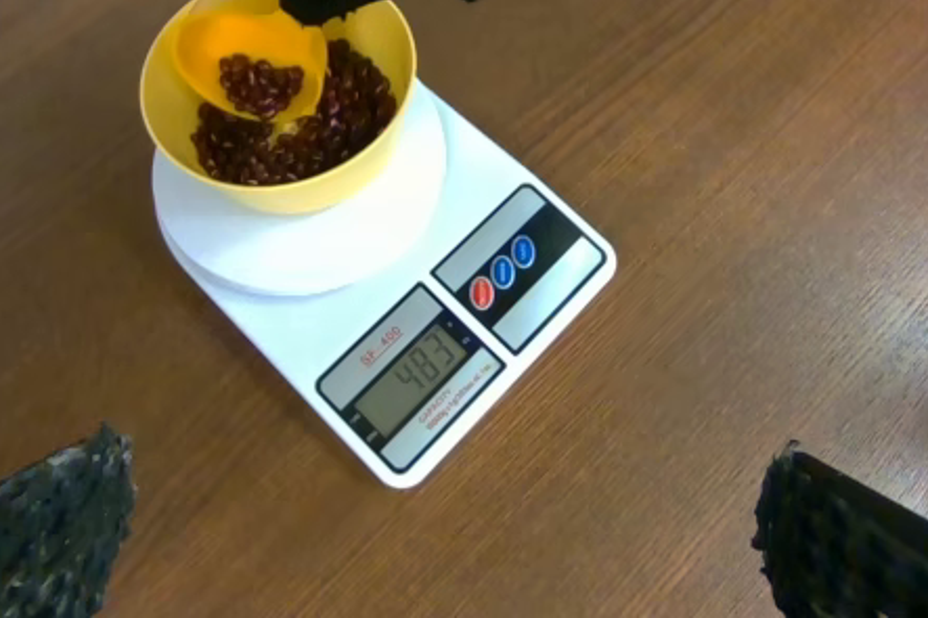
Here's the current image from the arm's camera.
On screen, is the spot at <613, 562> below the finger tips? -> yes
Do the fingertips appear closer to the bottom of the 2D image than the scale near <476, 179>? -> yes
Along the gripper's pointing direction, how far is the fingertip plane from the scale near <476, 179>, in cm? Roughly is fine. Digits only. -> 25
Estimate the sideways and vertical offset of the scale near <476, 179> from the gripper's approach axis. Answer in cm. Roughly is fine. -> right: 1, then down: 5
